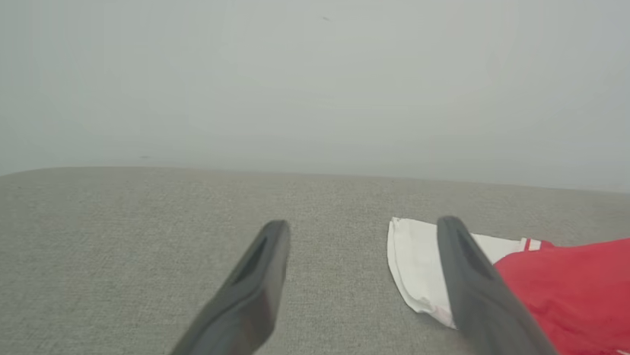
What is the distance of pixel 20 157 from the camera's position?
661mm

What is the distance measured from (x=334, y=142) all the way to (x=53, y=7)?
40.9 centimetres

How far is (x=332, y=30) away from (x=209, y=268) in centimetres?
37.6

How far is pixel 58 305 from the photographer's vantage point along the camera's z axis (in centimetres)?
27.4

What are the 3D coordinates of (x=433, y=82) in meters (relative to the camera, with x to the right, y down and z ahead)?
(0.178, -0.145, 0.558)

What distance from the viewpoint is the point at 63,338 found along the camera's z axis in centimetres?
24.9

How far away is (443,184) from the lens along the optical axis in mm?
448

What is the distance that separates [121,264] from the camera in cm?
30.9

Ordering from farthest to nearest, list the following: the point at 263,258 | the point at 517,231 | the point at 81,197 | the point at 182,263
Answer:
the point at 81,197 > the point at 517,231 > the point at 182,263 > the point at 263,258

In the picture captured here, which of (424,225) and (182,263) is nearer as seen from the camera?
(182,263)

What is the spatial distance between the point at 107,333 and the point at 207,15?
0.428 m

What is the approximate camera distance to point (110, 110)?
61.3 centimetres

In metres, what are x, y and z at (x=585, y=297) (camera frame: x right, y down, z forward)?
(0.164, 0.073, 0.199)

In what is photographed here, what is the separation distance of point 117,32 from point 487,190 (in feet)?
1.752

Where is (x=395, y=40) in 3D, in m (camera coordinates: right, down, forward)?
(0.114, -0.195, 0.536)

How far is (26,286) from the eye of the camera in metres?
0.291

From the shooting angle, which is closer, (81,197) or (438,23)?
(81,197)

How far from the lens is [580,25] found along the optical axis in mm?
506

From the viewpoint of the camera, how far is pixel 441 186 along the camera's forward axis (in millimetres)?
443

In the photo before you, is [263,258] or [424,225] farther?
[424,225]

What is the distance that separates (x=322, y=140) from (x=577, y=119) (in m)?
0.428

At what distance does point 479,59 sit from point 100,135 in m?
0.587

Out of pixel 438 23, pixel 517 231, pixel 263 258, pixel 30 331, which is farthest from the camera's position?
pixel 438 23
